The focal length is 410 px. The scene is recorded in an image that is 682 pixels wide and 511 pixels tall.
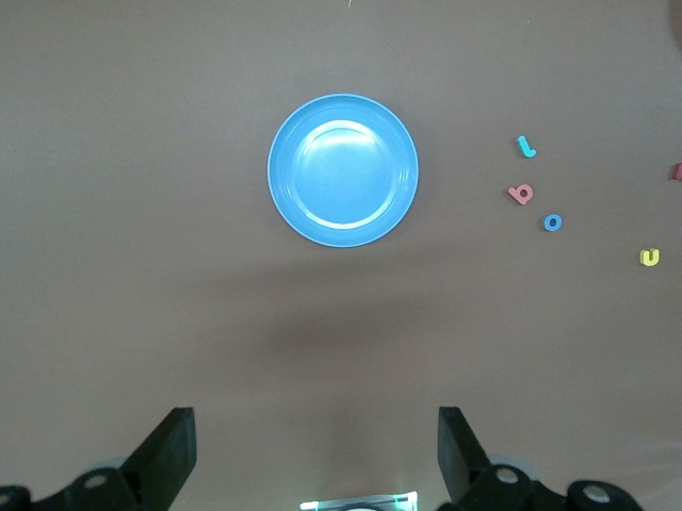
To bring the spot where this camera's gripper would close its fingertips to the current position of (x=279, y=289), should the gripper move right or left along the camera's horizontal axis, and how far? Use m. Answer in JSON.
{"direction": "left", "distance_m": 0.083}

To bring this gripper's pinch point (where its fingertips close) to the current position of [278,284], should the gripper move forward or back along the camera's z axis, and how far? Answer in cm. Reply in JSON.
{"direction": "forward", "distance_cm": 43.0}

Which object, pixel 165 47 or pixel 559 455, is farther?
pixel 559 455

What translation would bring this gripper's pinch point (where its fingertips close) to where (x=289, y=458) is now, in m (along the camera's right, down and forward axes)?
(-0.077, 0.254, 0.491)

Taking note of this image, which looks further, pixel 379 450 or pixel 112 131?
pixel 379 450

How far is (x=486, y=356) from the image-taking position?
0.63 m

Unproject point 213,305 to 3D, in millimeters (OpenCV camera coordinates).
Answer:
(-189, 65, 597)

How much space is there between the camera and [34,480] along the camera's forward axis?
0.65m

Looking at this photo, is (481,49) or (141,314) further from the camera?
(141,314)

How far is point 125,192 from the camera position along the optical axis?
0.56 meters

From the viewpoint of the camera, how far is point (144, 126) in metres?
0.54

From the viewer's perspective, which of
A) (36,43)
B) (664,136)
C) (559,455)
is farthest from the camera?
(559,455)

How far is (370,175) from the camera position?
1.846 ft

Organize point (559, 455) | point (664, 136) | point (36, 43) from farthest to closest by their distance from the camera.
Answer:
point (559, 455)
point (664, 136)
point (36, 43)

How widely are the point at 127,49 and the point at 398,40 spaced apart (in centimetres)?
34.7

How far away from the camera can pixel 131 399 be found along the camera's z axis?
62.3 centimetres

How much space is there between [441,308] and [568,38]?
40.0cm

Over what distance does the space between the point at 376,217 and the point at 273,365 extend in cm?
26.9

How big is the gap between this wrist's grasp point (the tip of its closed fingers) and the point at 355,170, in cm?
43.7

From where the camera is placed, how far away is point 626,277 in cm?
61.3

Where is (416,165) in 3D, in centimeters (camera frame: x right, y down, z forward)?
(9.4, -12.5, 54.3)

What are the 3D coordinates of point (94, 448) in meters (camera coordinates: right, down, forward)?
(-0.390, 0.294, 0.638)

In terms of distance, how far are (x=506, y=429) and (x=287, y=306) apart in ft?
1.33

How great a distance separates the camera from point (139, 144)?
547 mm

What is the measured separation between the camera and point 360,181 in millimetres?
564

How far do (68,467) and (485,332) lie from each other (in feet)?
2.24

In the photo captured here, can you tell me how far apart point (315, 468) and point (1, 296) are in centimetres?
53.1
